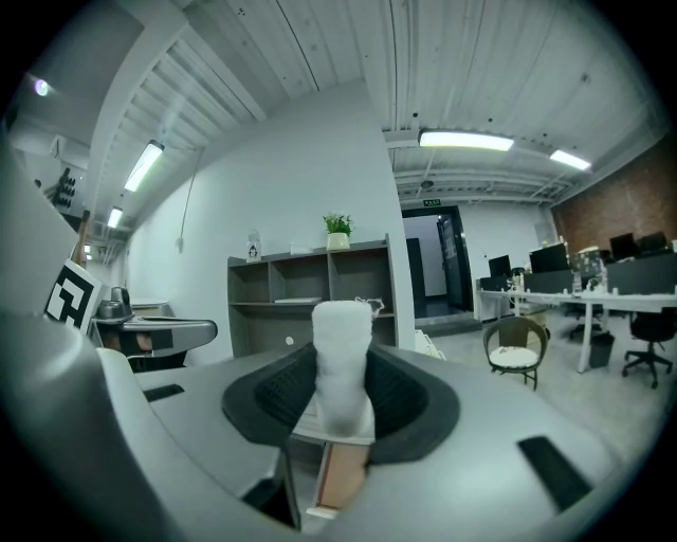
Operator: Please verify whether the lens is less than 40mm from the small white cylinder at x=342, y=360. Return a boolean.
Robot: False
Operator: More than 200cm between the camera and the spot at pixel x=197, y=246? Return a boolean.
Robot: False
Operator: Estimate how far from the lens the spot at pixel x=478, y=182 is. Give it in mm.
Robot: 2353
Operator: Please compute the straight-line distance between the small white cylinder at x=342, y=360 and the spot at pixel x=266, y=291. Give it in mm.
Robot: 877
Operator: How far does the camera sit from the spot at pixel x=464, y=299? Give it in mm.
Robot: 2845
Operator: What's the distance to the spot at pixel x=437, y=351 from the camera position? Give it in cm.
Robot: 101.3
